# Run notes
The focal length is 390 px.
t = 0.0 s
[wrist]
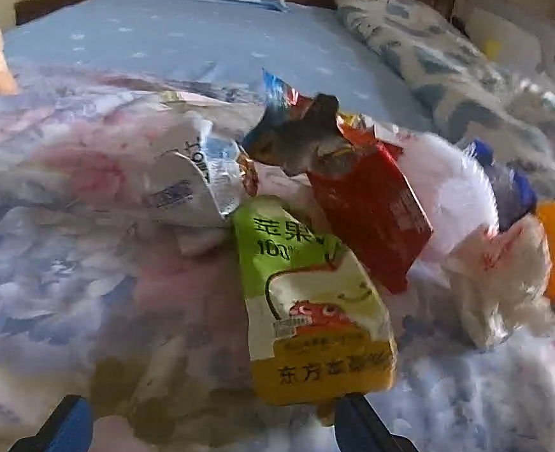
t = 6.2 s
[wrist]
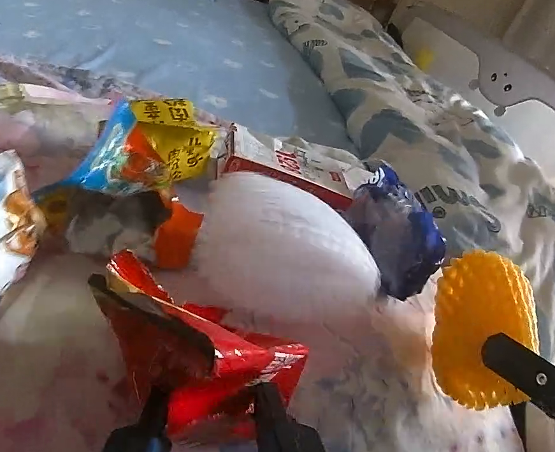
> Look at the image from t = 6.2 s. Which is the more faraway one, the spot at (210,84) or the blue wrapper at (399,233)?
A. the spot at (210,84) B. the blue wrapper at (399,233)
A
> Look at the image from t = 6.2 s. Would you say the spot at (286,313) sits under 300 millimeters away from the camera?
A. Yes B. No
A
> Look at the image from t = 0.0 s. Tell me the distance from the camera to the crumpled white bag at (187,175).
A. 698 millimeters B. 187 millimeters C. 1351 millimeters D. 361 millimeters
B
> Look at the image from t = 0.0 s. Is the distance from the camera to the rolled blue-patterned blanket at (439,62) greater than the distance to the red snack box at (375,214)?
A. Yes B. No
A
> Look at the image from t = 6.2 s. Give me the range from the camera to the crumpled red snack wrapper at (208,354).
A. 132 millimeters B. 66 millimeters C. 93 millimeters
C
